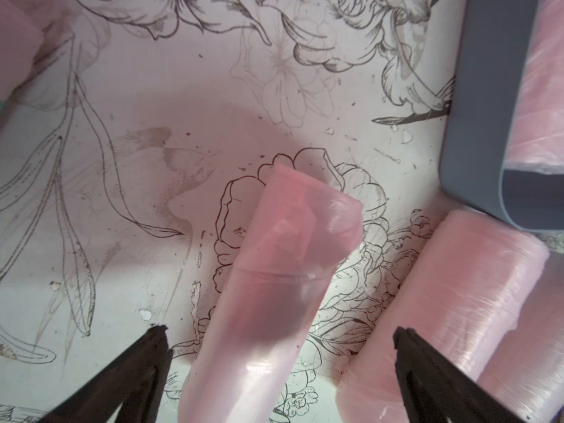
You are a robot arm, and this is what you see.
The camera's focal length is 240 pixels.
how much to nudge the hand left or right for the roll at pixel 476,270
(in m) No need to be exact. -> Best guess: 0.10 m to the right.
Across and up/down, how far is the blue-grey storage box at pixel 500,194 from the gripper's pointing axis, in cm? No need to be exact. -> Go 10 cm to the right and 4 cm up.
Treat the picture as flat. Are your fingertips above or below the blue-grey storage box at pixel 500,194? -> In the picture, the fingertips are below the blue-grey storage box at pixel 500,194.
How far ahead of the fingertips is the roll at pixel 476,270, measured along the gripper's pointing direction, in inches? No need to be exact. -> Around 1 in to go.
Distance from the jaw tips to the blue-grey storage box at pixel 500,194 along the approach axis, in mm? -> 38 mm.
